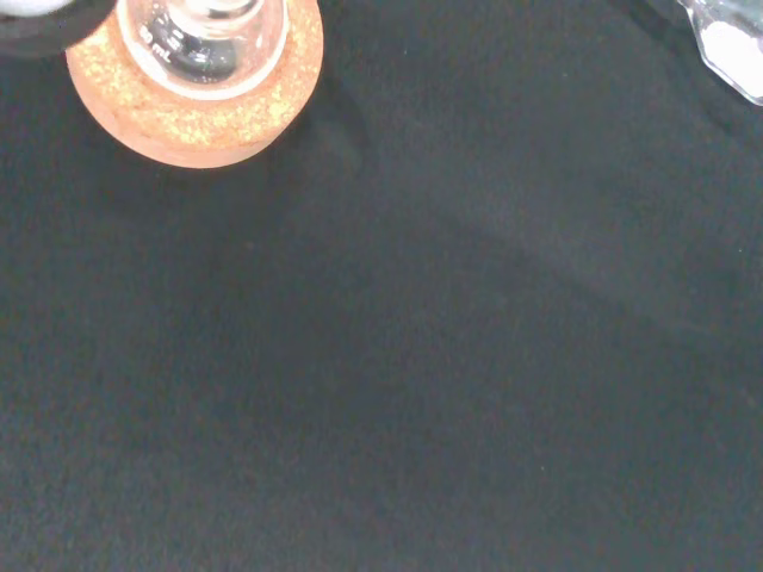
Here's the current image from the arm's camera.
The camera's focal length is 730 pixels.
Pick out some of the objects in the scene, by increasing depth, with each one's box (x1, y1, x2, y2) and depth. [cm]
1. clear plastic object: [117, 0, 289, 100]; 21.2 cm
2. round cork stand: [67, 0, 323, 168]; 21.8 cm

